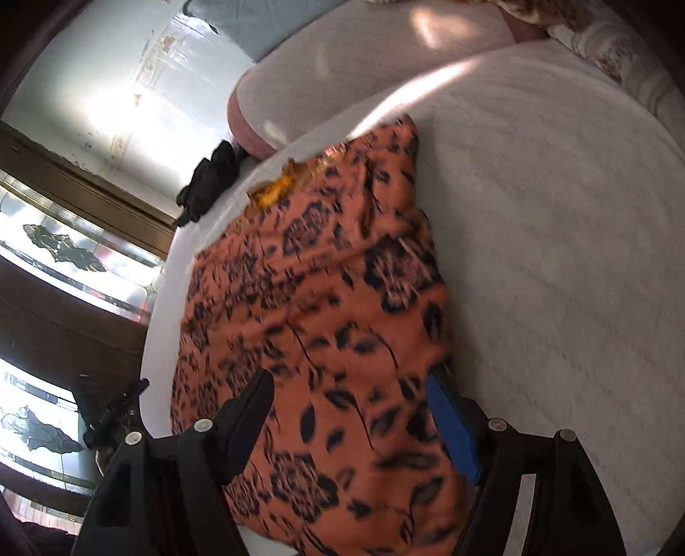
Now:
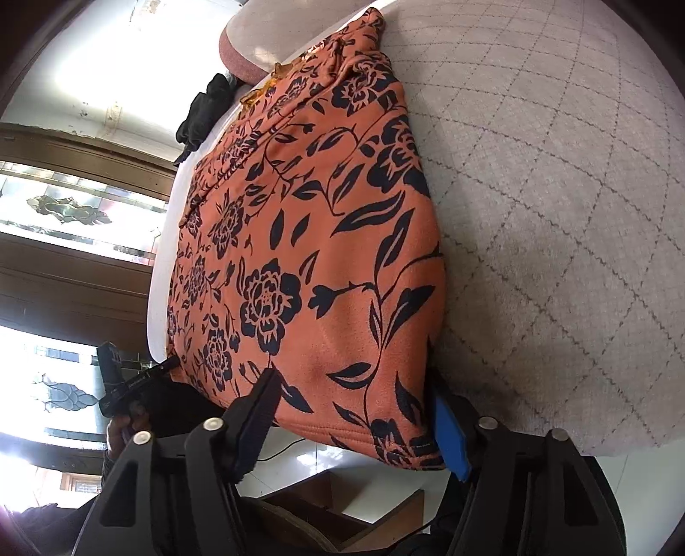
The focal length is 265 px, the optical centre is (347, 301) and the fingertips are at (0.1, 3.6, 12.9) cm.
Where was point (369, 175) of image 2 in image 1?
[408, 425]
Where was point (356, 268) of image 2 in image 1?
[392, 499]
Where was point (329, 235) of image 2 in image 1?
[366, 464]
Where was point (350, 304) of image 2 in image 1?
[385, 519]
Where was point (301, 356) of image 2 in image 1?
[338, 533]
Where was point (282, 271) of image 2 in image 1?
[318, 471]
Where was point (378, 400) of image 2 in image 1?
out of view
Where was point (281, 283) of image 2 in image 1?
[318, 481]
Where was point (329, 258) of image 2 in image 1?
[367, 485]
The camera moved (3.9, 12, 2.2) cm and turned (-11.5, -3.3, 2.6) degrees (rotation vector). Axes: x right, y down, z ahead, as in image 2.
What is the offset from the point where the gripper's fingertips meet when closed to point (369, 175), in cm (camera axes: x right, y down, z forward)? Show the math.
Match in image 1: (408, 425)
Lens distortion: too large to triangulate
Depth by eye ~ 14.6 cm
Right of the camera ~ 1.3 cm
Down from the camera ~ -7.6 cm
From the fingertips = (right, down, depth) - fingertips = (1.3, -7.6, 14.6) - (0.1, 3.6, 12.9) = (1.2, -11.2, 1.7) cm
Between the fingers? no
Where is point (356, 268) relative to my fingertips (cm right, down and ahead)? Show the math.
Match in image 1: (392, 499)
Lens distortion: too large to triangulate
Depth by eye ~ 14.1 cm
Right of the camera = (x - centre x) * depth / focal length = (356 - 347) * 14.1 / 265 = 0.5 cm
Down from the camera = (y - centre y) * depth / focal length = (268 - 301) * 14.1 / 265 = -1.8 cm
From the fingertips = (right, down, depth) - fingertips = (0.5, -1.8, 14.1) - (0.1, 3.6, 12.9) = (0.4, -5.4, 1.2) cm
Between the fingers? no
